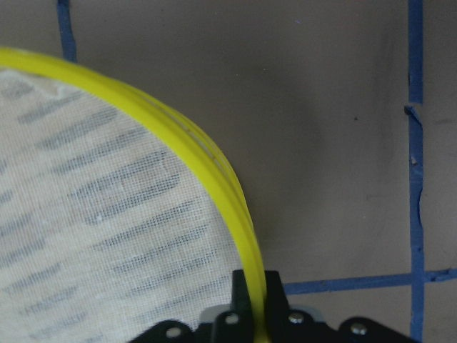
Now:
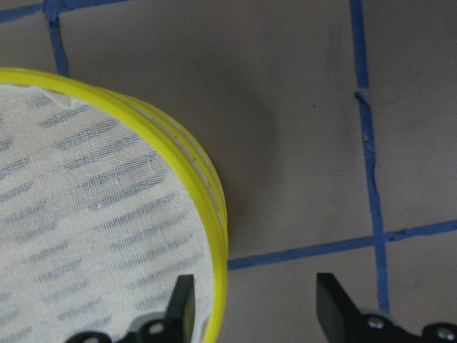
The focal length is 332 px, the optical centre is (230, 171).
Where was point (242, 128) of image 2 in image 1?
[270, 138]
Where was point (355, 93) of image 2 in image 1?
[406, 108]
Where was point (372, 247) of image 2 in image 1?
[409, 286]
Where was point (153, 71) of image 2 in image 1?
[172, 63]
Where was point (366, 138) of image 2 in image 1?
[414, 161]
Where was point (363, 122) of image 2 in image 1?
[413, 142]
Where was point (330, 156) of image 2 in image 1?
[370, 178]
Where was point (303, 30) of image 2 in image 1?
[352, 28]
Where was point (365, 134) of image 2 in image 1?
[413, 156]
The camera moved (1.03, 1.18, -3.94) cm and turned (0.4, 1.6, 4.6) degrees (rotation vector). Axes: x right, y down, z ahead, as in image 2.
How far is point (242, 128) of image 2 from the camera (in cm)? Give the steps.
Same point in image 1: (270, 138)
Lens distortion: small
Corrected for the turn = (270, 138) rotated by (-0.4, -1.6, -4.6) degrees = (258, 138)
Parallax in x = 258 - 242 = 16 px
Pixels from centre = 258 - 230 = 28 px
Depth = (focal length * move right - pixels from centre * move ahead) / parallax = (332 * 1.03 - 28 * (-3.94)) / 16 = (341.96 - (-110.32)) / 16 = 452.28 / 16 = 28.3 cm
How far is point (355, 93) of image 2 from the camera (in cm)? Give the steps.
Same point in image 1: (406, 108)
Lens distortion: small
Corrected for the turn = (406, 108) rotated by (-0.4, -1.6, -4.6) degrees = (389, 98)
Parallax in x = 389 - 355 = 34 px
Pixels from centre = 389 - 230 = 159 px
Depth = (focal length * move right - pixels from centre * move ahead) / parallax = (332 * 1.03 - 159 * (-3.94)) / 34 = (341.96 - (-626.46)) / 34 = 968.42 / 34 = 28.5 cm
